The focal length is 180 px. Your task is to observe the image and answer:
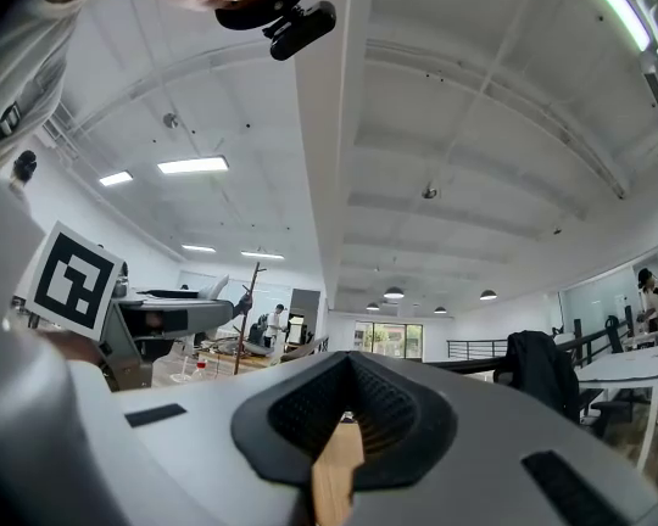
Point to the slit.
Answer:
(345, 423)

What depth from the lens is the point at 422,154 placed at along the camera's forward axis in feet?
7.513

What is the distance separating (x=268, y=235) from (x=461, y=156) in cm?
514.4

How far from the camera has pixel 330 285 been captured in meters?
4.236

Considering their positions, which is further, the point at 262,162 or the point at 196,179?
the point at 196,179

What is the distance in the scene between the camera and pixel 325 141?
954 mm

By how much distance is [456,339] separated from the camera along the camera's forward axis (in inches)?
243.74

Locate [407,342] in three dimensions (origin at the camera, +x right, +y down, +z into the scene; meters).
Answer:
(2.998, 3.116, 6.405)

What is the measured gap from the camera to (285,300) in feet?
18.741

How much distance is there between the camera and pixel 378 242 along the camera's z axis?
4907 mm

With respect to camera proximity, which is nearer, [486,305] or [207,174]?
[207,174]

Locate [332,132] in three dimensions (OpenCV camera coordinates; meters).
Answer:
(0.004, -0.721, 0.891)

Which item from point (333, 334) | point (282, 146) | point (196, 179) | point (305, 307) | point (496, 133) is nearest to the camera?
point (496, 133)

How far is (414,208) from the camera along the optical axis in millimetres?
3467

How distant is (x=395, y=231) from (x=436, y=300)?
163.77 inches

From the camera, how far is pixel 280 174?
320.6cm

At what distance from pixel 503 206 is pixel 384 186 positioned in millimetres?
2607

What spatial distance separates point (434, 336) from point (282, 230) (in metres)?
6.779
